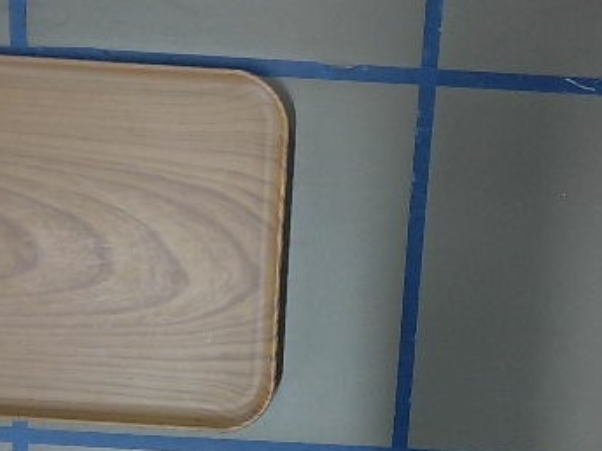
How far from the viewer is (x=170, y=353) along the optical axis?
0.52m

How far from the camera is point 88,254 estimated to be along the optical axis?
506mm

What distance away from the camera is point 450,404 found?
0.52 m

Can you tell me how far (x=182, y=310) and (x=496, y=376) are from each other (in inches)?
7.95

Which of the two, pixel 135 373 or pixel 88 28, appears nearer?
pixel 88 28

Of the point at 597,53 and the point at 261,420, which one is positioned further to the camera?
the point at 261,420

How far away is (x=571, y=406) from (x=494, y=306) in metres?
0.08

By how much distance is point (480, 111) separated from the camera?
0.48m

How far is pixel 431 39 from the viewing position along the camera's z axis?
1.569 feet

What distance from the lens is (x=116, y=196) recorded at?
19.67 inches

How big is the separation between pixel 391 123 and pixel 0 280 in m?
0.26

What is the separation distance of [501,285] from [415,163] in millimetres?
94

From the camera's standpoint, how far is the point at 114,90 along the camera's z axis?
1.604 feet

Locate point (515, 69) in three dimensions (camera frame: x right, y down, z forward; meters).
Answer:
(0.128, -0.093, 0.479)

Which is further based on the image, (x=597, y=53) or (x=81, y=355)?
(x=81, y=355)

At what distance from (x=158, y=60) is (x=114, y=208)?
0.09 meters

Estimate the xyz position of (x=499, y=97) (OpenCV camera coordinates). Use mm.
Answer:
(119, -77, 482)

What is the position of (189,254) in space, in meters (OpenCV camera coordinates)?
(-0.068, 0.018, 0.504)

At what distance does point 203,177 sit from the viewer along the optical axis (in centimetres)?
49.5

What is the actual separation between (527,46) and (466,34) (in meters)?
0.04

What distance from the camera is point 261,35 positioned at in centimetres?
48.1
